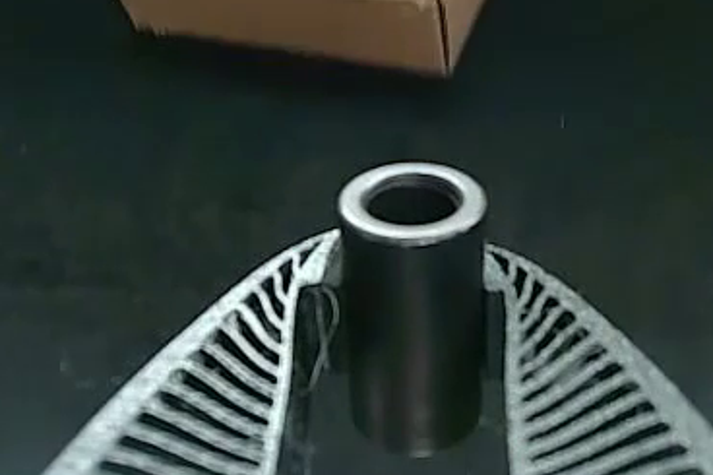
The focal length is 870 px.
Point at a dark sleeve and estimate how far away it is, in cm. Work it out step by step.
Pixel: (409, 301)
Edge pixels: (412, 161), (412, 456)
Span in the image = 456 − 161 = 295 px
Real span ≈ 4.2 cm
Distance from the camera = focal length × real span / span in the image = 870 × 4.2 / 295 = 12.4 cm
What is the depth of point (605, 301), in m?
0.272
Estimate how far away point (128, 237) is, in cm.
30.9
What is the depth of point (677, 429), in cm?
9.0
